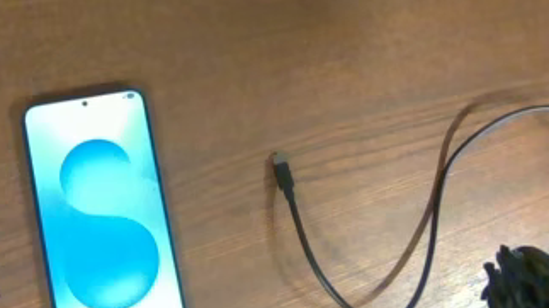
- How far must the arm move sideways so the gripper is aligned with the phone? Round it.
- 3 inches left
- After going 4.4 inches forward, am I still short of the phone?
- yes
